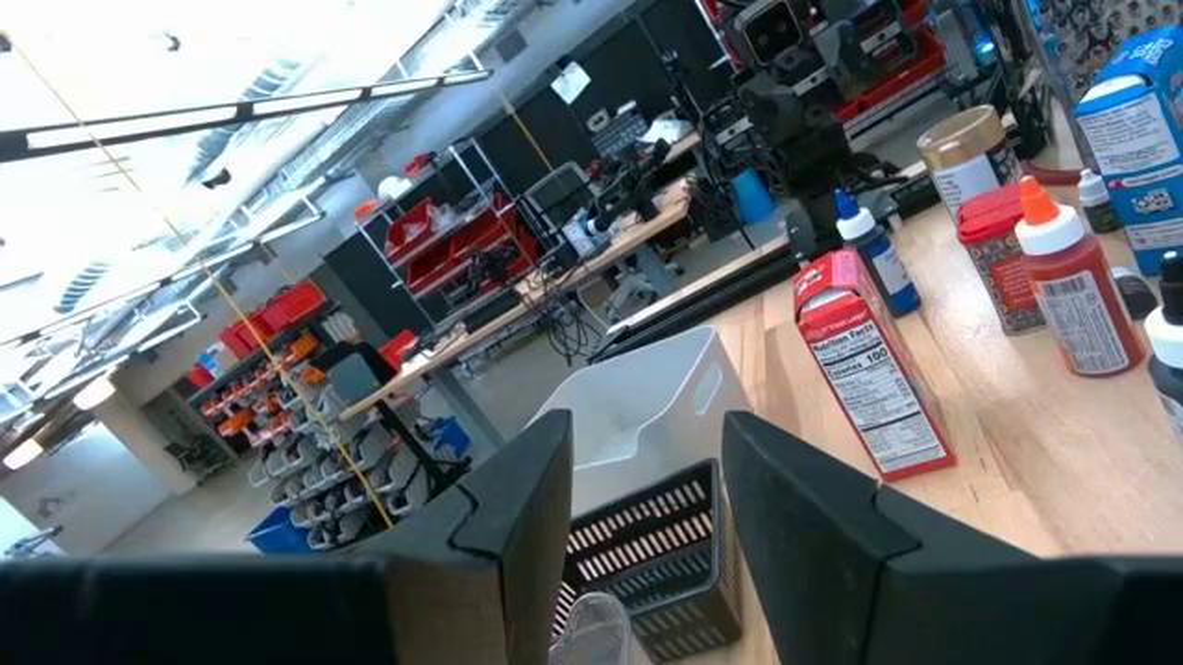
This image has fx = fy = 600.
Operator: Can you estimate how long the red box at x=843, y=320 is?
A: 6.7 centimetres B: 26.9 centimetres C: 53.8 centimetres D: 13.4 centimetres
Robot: D
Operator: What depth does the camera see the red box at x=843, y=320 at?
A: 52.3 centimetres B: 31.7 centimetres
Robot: B
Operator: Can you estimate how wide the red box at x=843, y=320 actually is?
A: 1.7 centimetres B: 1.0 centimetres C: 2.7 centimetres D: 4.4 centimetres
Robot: D
